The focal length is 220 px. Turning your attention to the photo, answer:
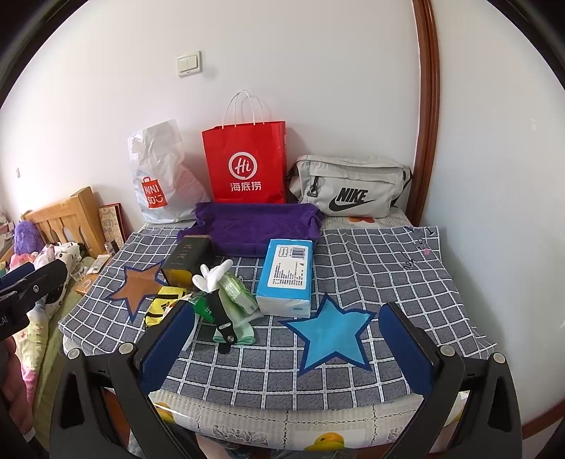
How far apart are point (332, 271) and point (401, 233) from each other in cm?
26.8

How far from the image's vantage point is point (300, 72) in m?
0.527

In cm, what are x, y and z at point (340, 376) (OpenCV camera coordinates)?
(7.9, 20.0, 26.9)

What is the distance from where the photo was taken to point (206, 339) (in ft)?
1.066

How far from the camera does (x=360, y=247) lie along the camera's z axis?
1.713ft

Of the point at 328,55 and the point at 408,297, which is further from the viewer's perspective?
the point at 328,55

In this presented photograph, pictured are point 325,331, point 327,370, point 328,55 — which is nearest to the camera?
point 327,370

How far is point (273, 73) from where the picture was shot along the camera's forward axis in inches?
20.90

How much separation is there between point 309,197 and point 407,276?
35.6 cm

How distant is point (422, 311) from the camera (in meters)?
0.346

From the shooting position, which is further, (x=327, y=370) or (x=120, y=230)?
(x=120, y=230)

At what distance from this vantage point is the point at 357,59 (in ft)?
1.594

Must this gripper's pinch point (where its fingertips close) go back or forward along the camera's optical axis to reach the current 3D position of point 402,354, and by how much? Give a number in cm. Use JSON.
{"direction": "back", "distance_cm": 5.3}

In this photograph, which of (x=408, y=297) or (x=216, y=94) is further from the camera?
(x=216, y=94)

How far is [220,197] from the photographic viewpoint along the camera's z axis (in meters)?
0.661

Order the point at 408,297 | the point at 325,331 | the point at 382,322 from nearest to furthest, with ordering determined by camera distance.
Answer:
the point at 382,322 < the point at 325,331 < the point at 408,297

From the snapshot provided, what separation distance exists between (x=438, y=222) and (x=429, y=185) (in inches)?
5.68

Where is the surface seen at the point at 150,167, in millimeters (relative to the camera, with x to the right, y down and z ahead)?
(-388, -207, 504)

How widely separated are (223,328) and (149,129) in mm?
521

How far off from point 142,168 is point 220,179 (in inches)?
9.71

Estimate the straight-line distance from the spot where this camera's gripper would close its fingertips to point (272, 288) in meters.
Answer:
0.228

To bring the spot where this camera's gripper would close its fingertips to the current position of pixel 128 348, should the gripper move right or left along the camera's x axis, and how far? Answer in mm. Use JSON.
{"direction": "left", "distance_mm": 63}

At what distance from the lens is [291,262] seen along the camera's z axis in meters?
0.401

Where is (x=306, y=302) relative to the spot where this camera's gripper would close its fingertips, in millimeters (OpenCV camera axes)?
(30, 62, 207)

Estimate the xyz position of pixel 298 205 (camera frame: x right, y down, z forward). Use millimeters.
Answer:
(34, -104, 638)

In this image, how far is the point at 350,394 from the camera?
0.245 meters

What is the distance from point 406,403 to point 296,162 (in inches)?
25.35
